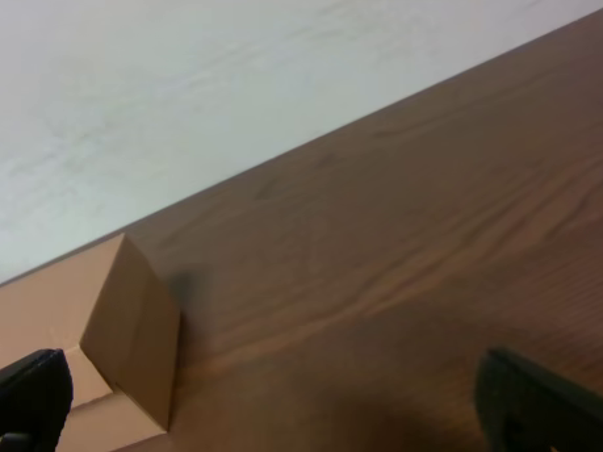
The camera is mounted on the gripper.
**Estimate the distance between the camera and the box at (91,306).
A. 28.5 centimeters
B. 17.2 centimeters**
A. 28.5 centimeters

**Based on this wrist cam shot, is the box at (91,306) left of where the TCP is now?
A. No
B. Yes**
B. Yes

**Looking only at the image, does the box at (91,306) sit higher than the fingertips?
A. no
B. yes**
B. yes

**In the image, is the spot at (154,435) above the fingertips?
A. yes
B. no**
B. no

